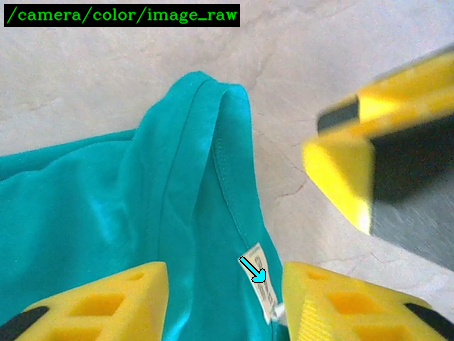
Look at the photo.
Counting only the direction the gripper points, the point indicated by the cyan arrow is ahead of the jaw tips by 4 cm.
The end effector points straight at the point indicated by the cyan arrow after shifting 2 cm right and 5 cm down.
